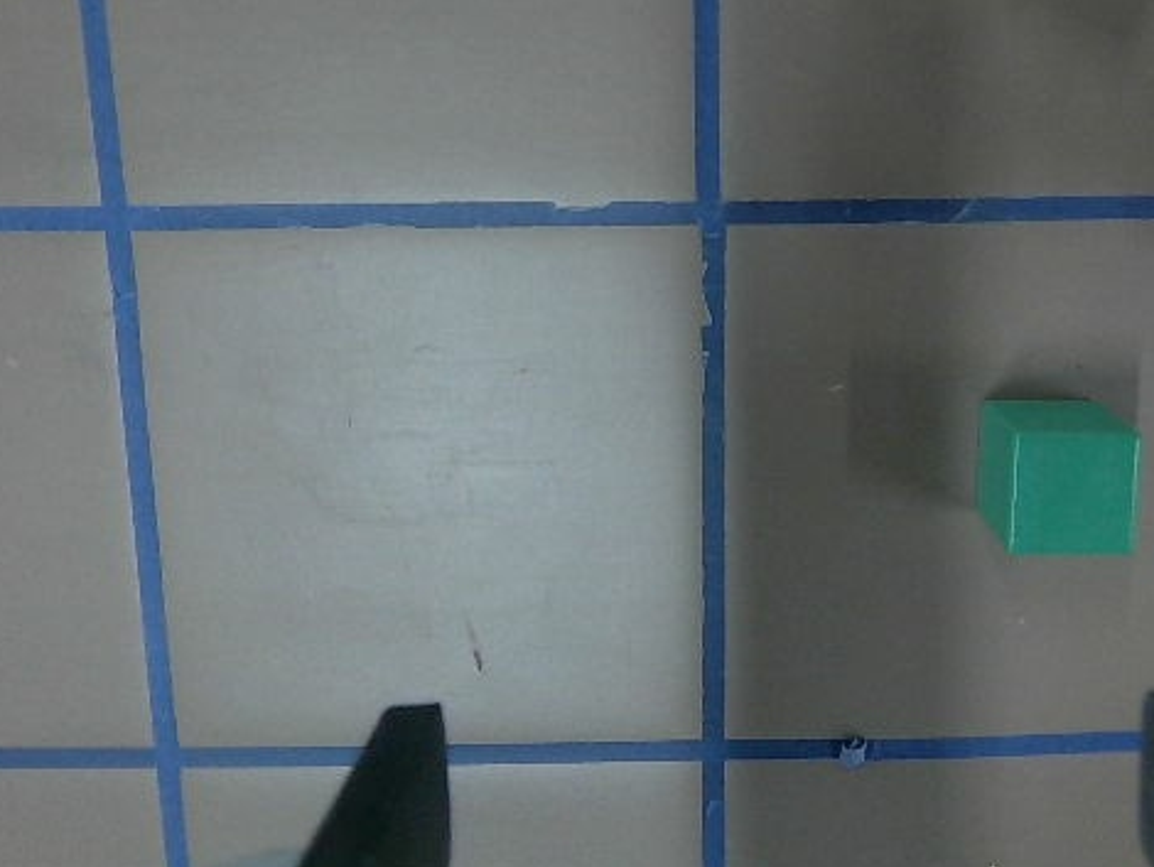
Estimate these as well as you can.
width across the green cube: 6.3 cm
